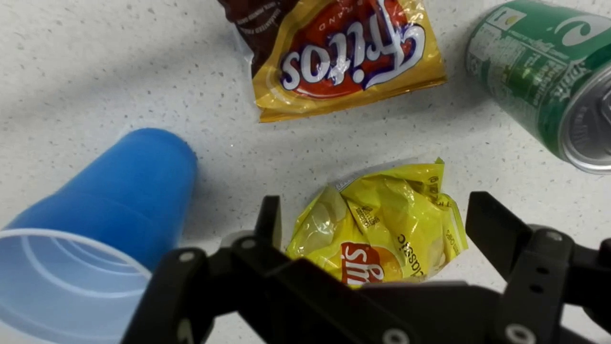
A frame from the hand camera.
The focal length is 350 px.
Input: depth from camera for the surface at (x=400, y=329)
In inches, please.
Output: 2.8 in
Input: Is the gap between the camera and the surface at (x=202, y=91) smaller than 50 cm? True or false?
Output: True
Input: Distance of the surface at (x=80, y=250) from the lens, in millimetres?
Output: 213 mm
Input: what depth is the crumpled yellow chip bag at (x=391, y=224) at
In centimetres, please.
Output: 25.8 cm
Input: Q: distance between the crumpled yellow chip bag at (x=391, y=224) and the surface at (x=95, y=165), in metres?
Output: 0.198 m
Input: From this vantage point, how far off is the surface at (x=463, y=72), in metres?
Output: 0.231 m
